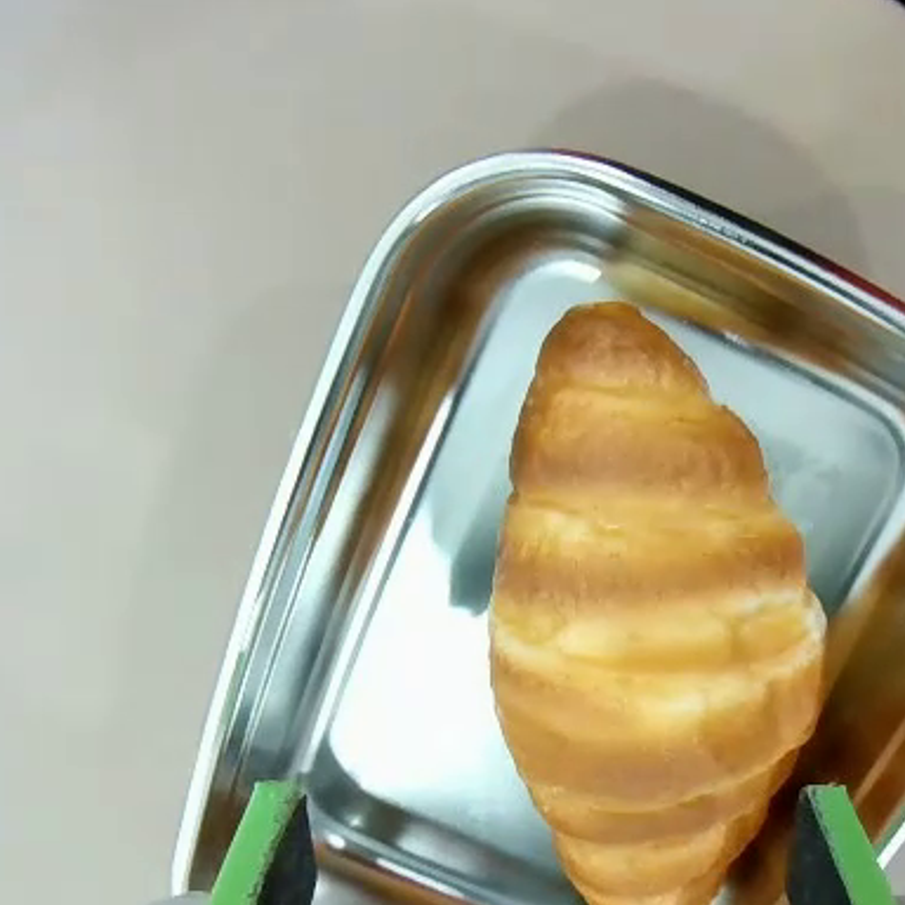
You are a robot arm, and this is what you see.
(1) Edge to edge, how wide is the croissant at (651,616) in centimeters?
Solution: 6.1 cm
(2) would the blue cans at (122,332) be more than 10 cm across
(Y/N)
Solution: I can't tell, because I don't see any blue cans.
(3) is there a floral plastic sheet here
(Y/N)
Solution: N
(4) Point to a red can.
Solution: I can't tell, because I don't see any red can.
